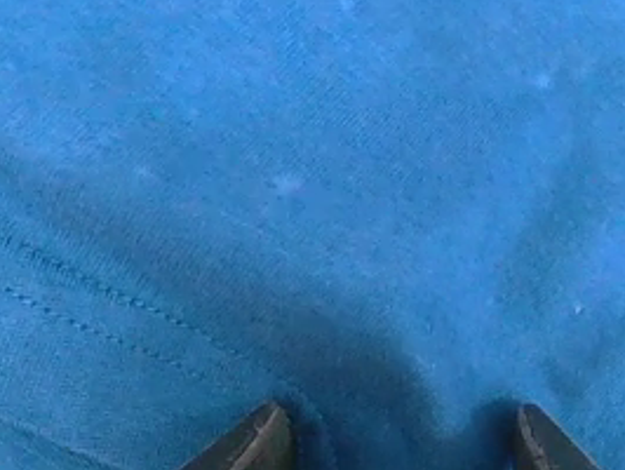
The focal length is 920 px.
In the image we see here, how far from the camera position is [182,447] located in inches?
5.69

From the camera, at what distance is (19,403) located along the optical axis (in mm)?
142

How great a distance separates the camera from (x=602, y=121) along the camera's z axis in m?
0.144

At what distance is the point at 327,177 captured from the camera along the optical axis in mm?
140

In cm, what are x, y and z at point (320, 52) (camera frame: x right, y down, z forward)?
(0.2, -2.7, 13.9)

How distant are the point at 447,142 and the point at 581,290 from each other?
3.3cm

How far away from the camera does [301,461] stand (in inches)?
5.79

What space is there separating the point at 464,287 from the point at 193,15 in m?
0.057

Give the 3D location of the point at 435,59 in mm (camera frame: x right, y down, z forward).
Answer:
(19, -26, 141)

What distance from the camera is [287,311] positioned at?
5.58 inches

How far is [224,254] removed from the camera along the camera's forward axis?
0.139 meters

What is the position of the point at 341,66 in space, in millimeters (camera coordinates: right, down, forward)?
(5, -25, 139)

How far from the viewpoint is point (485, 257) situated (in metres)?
0.144

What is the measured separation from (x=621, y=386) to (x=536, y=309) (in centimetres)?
2.1

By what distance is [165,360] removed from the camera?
0.469 ft

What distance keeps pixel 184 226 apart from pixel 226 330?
1.7 cm

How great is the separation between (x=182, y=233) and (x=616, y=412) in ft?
0.256

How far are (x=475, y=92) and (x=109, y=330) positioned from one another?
0.066 metres
